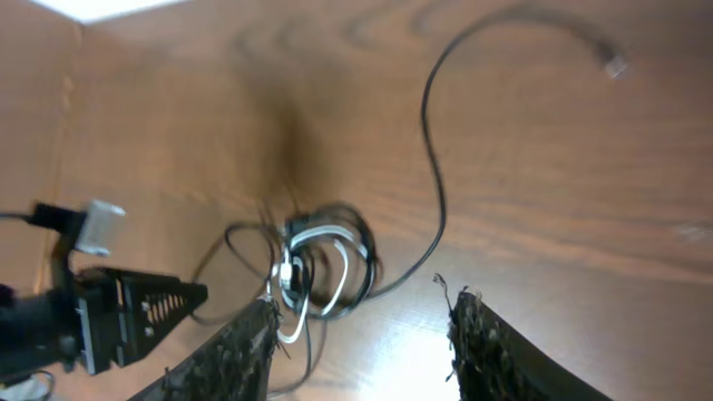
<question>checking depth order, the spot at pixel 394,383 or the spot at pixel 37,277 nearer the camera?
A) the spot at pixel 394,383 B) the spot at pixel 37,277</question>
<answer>A)</answer>
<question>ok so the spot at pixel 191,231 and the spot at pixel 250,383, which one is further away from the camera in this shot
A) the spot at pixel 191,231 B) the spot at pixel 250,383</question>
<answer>A)</answer>
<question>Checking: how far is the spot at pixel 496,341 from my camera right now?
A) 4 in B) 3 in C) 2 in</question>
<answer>B)</answer>
